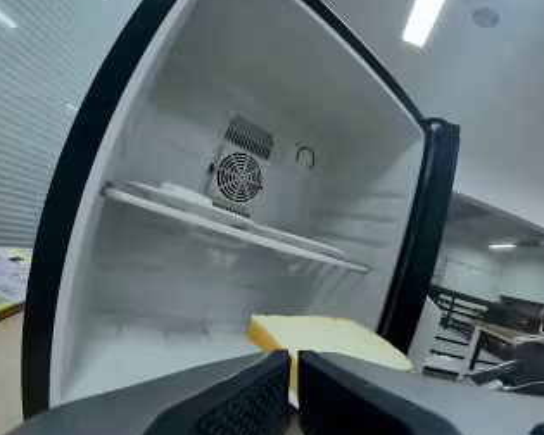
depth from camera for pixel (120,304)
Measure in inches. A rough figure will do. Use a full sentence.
Measured from the camera, pixel (120,304) is 13 in away.
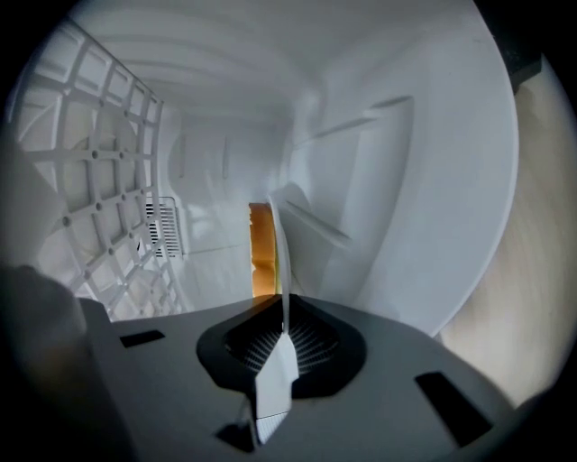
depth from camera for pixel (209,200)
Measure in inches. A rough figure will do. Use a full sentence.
Measured from the camera, pixel (209,200) is 7 in away.
